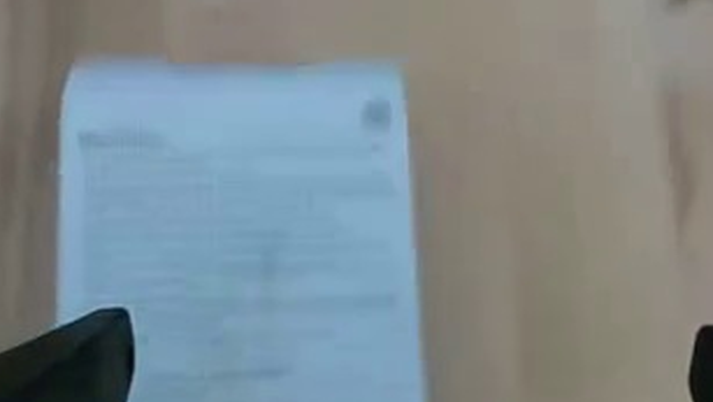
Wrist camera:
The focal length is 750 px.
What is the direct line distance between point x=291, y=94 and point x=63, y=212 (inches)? 2.2 inches
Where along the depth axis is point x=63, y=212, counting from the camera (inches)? 6.3 inches
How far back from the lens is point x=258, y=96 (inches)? 6.7 inches
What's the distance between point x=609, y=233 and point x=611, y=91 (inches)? 1.5 inches
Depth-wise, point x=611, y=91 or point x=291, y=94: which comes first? Point x=291, y=94
